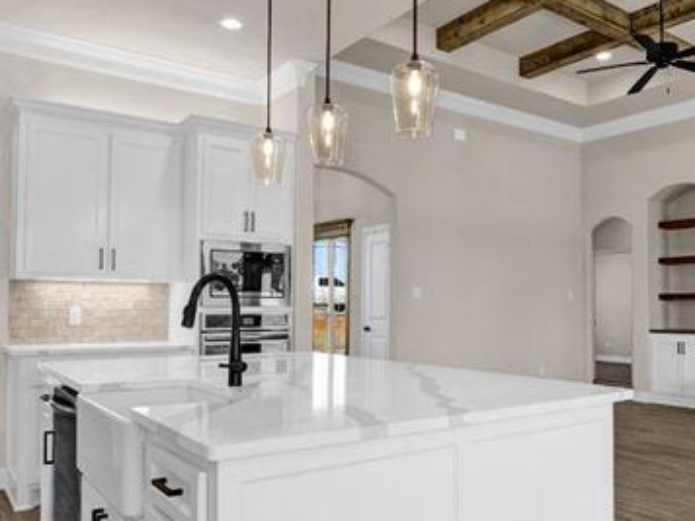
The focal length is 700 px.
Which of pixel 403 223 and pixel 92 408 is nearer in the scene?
pixel 92 408

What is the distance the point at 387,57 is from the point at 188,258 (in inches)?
102

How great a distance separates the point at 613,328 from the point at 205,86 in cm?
819

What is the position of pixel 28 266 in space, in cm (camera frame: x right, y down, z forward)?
(-209, 5, 480)

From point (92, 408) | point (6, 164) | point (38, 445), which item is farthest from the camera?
point (6, 164)

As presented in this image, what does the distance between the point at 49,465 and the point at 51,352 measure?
1570 mm

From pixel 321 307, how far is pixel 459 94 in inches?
156

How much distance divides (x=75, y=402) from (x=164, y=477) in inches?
41.0

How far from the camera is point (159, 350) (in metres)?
4.90

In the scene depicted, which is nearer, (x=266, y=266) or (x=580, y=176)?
(x=266, y=266)

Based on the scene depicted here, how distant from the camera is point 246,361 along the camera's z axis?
2.88 metres

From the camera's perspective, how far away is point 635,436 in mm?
5911

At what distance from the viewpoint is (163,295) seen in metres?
5.61

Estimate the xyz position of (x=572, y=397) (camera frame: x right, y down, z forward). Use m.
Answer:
(0.68, 0.41, 2.02)

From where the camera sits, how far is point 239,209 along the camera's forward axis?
5.37m

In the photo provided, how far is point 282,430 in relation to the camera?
1525mm

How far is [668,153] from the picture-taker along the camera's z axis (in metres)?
7.77

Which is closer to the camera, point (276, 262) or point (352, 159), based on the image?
point (276, 262)

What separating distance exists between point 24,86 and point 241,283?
2.07m

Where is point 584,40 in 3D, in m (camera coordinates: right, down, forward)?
(2.19, -2.01, 6.26)

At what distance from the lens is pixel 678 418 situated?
683 cm

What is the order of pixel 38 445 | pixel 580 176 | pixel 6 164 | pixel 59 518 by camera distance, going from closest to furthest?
pixel 59 518, pixel 38 445, pixel 6 164, pixel 580 176

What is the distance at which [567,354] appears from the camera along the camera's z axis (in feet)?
27.7
